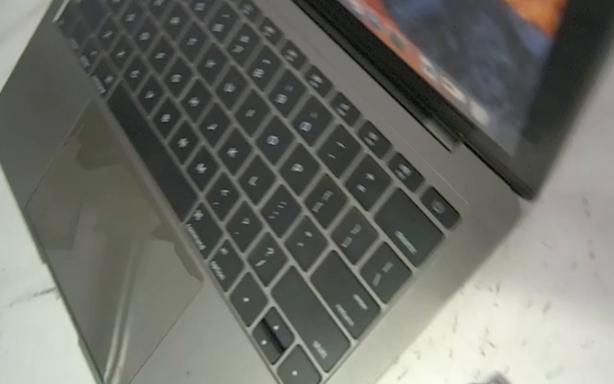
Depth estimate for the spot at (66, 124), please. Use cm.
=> 29.7 cm
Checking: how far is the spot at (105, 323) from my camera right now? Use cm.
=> 26.5 cm
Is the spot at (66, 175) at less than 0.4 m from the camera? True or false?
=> true
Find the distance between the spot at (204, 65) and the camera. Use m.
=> 0.237 m
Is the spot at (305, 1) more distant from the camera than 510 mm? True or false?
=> false
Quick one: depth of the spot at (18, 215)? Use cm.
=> 33.5 cm
